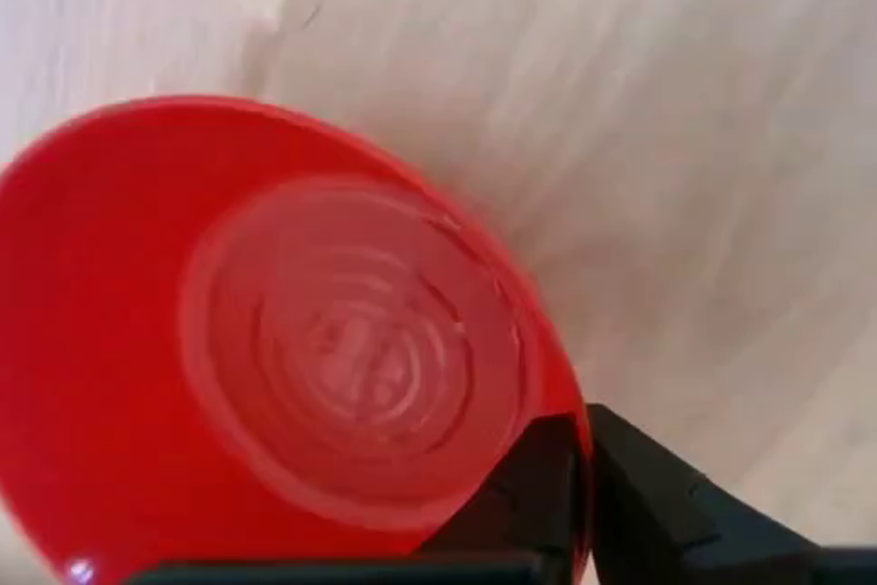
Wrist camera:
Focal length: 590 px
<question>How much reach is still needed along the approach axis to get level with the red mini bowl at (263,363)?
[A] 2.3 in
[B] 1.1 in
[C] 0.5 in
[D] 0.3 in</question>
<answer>[B] 1.1 in</answer>
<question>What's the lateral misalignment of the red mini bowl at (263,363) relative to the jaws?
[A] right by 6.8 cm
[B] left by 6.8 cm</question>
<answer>[B] left by 6.8 cm</answer>
